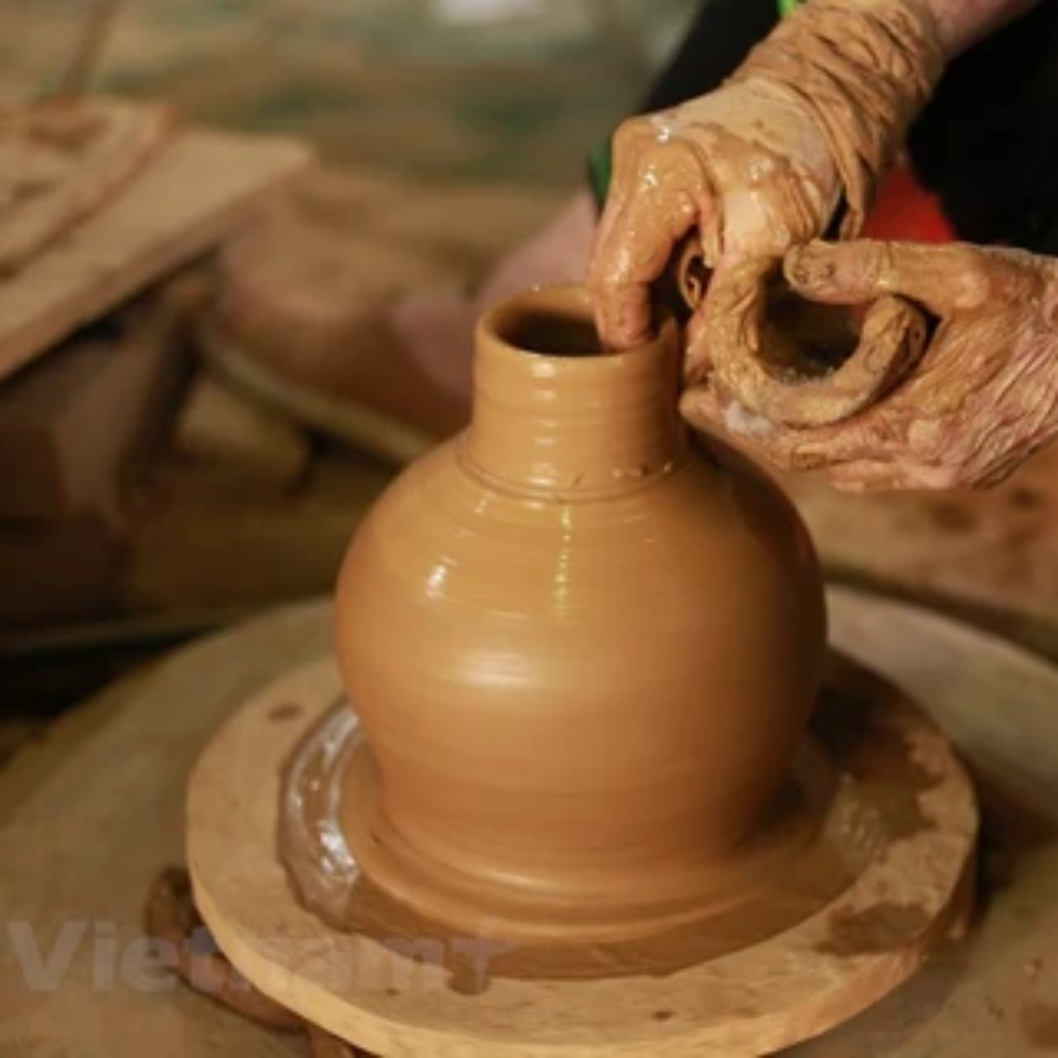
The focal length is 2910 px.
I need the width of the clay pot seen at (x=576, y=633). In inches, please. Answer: 7.3 in.
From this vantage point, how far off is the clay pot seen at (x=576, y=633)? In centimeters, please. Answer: 110.1 cm.
